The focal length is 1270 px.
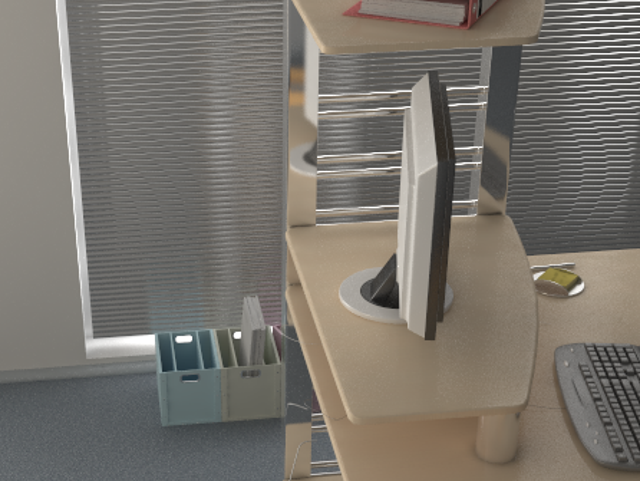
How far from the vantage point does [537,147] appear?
4152 millimetres

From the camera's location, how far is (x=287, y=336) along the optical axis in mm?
3219

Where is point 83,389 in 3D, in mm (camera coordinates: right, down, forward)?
(-761, 480, 4046)

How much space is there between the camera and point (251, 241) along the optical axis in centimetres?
412

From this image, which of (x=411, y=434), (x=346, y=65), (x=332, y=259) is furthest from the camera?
(x=346, y=65)

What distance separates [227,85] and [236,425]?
40.7 inches

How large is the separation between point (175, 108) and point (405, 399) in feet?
5.74

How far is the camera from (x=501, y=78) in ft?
9.90

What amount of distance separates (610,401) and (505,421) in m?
0.32

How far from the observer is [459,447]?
8.32 ft

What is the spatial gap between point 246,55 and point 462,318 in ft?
4.79

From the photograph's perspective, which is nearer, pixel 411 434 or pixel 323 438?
pixel 411 434

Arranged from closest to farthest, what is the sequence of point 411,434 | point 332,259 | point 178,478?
point 411,434 < point 332,259 < point 178,478

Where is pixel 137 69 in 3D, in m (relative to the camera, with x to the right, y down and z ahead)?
(-0.54, -0.50, 3.81)

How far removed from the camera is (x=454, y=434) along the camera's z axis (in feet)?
8.46

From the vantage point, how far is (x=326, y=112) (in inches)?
119

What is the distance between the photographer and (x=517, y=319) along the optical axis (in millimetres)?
2691

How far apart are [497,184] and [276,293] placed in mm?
1261

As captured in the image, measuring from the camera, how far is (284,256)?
3.14m

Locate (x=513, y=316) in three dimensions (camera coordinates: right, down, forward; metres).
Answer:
(0.40, 0.16, 2.70)

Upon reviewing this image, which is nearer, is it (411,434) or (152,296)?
(411,434)

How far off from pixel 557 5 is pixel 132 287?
5.17 ft

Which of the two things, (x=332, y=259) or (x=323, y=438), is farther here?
(x=323, y=438)
